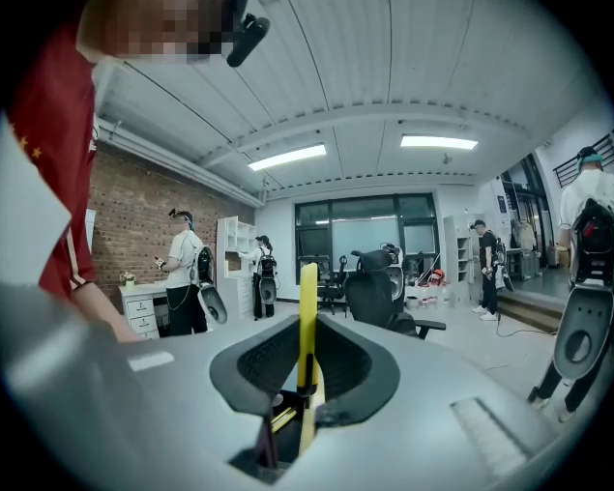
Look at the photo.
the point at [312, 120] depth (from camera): 4.7 feet
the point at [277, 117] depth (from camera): 4.8 feet
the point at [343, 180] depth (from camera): 10.2 feet
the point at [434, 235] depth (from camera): 8.9 feet
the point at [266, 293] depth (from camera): 8.1 feet
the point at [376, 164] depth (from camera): 8.1 feet
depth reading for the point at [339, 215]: 11.6 feet
